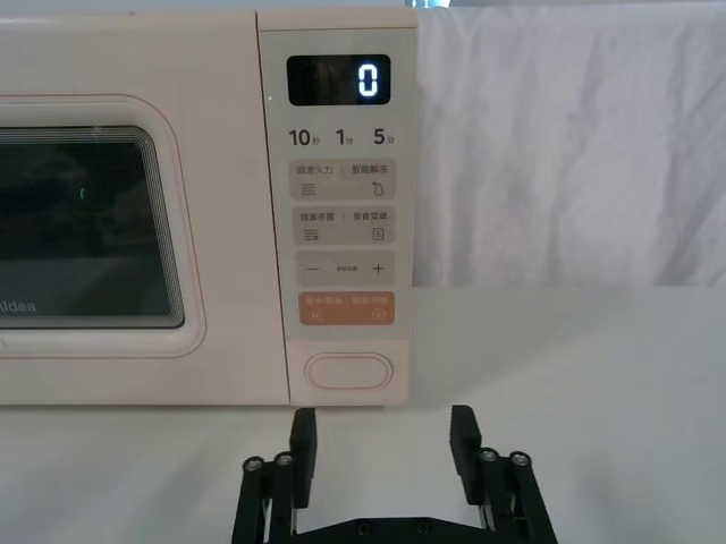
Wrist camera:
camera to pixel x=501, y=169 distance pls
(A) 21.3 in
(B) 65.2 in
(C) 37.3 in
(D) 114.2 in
A
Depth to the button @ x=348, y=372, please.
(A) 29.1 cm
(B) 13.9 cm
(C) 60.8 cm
A
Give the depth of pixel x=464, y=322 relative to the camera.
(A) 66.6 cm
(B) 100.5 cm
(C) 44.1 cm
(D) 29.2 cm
C
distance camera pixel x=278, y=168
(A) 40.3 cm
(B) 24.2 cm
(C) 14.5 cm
B
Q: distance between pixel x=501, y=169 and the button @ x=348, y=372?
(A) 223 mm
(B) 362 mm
B
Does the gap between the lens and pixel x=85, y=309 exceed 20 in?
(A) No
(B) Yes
A
